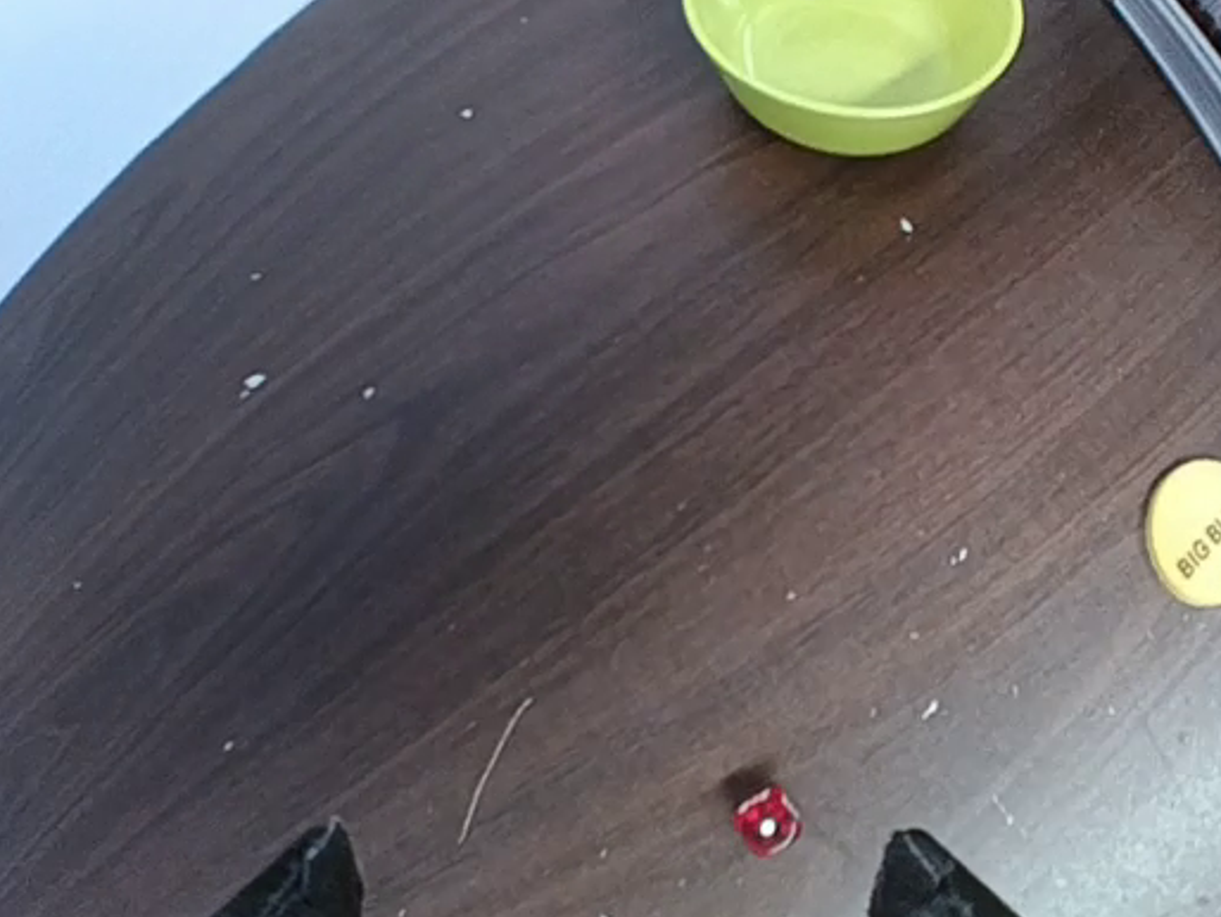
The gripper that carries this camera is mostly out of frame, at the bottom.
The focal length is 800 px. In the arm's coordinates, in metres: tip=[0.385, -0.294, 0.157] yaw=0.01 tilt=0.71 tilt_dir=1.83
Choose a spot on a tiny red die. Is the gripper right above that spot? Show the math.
Tiny red die: pixel (768, 823)
Going straight down, the gripper lands at: (712, 759)
Gap right in the image ≈ 0.017 m
Gap up in the image ≈ -0.017 m
Image right, in the arm's axes = (cos(yaw), sin(yaw)) = (cos(0.01), sin(0.01)) = (1.000, 0.010)
Image up, in the arm's axes = (-sin(yaw), cos(yaw)) = (-0.010, 1.000)
Move = gap right * image right + gap up * image up = 0.017 * (1.000, 0.010) + (-0.017) * (-0.010, 1.000) = (0.017, -0.017) m
Goal = tip + move = (0.385, -0.294) + (0.017, -0.017) = (0.402, -0.311) m
Length of the move = sqrt(0.017^2 + (-0.017)^2) = 0.024 m
Lined up (within 0.02 m)? 0.024 >= 0.02, so no
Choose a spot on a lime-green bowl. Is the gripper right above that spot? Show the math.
Lime-green bowl: pixel (853, 13)
Going straight down, the gripper lands at: (712, 759)
Gap right in the image ≈ 0.068 m
Gap up in the image ≈ 0.263 m
Image right, in the arm's axes = (cos(yaw), sin(yaw)) = (cos(0.01), sin(0.01)) = (1.000, 0.010)
Image up, in the arm's axes = (-sin(yaw), cos(yaw)) = (-0.010, 1.000)
Move = gap right * image right + gap up * image up = 0.068 * (1.000, 0.010) + 0.263 * (-0.010, 1.000) = (0.065, 0.264) m
Goal = tip + move = (0.385, -0.294) + (0.065, 0.264) = (0.450, -0.030) m
Length of the move = sqrt(0.065^2 + 0.264^2) = 0.272 m
Lined up (within 0.02 m)? 0.272 >= 0.02, so no
